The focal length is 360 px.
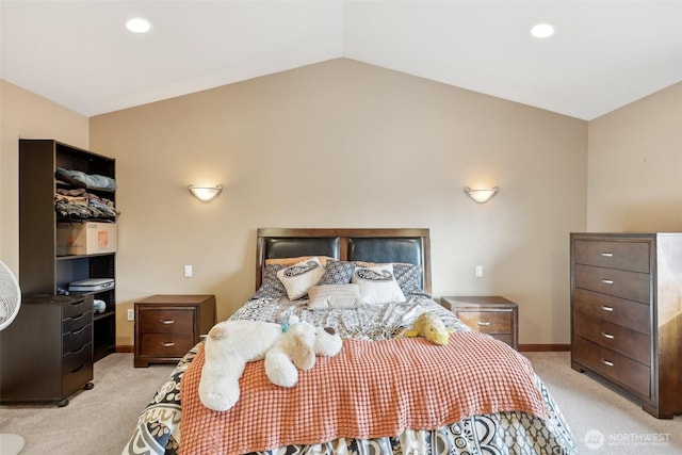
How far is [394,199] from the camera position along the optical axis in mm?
3654

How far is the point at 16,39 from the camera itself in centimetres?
240

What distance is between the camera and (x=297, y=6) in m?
2.70

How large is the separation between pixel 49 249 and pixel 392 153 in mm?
3116

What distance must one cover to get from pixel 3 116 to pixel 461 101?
395 centimetres

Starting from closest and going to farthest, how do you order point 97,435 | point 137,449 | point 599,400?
point 137,449
point 97,435
point 599,400

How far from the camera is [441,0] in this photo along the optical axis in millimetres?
2439

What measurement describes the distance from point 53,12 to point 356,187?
2.60 meters

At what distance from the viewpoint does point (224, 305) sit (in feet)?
12.0

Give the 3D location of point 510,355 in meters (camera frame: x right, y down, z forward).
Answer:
(0.81, 0.61, 1.69)

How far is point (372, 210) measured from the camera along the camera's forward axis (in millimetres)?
3646

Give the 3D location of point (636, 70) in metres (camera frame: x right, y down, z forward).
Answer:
(2.28, -1.21, 2.74)

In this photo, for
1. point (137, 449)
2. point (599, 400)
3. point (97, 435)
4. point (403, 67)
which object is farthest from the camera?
point (403, 67)

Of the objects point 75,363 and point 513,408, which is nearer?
point 513,408

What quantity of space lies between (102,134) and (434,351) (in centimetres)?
378

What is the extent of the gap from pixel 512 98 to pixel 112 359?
186 inches

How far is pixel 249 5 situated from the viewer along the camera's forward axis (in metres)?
2.55

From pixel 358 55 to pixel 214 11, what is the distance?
1506 mm

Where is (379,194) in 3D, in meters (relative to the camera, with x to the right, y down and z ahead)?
(0.40, -0.34, 3.65)

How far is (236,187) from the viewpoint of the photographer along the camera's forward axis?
363cm

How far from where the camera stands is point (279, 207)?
11.9 ft

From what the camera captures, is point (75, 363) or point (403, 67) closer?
point (75, 363)

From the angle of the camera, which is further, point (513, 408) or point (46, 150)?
point (46, 150)
